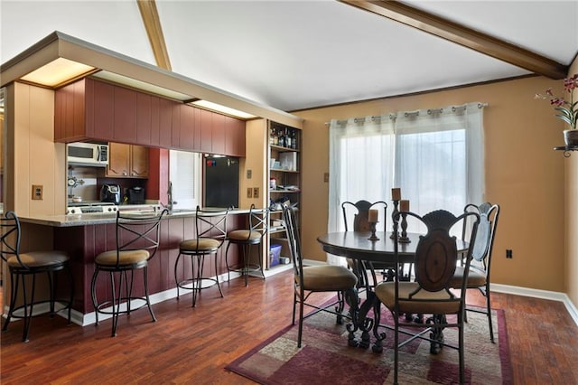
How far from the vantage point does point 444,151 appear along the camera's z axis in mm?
4020

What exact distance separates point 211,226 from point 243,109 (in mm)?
1507

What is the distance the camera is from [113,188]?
5.44 meters

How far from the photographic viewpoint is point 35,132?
3.02 meters

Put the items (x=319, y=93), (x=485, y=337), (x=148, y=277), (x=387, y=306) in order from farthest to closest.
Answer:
(x=319, y=93) > (x=148, y=277) > (x=485, y=337) > (x=387, y=306)

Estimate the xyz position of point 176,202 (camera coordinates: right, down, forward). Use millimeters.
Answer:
(-1985, 183, 5754)

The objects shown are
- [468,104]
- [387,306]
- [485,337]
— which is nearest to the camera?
[387,306]

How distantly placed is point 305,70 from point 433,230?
3134mm

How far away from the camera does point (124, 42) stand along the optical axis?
412 cm

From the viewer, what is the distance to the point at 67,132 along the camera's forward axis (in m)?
3.01

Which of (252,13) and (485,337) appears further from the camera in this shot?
(252,13)

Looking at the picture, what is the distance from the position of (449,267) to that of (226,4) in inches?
128

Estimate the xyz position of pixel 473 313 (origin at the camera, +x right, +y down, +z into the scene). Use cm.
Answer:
(176, 115, 311)

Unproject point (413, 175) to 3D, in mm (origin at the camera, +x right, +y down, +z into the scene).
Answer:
(1618, -218, 4246)

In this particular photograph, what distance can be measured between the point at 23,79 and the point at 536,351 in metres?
4.74

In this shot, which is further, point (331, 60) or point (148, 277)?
point (331, 60)

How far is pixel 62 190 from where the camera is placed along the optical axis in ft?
10.5

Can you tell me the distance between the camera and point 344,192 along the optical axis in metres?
4.80

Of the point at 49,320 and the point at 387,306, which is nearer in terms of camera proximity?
the point at 387,306

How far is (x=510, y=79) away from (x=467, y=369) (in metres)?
3.26

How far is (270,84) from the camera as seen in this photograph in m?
4.80

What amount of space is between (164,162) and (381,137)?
148 inches

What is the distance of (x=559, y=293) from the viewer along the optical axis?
139 inches
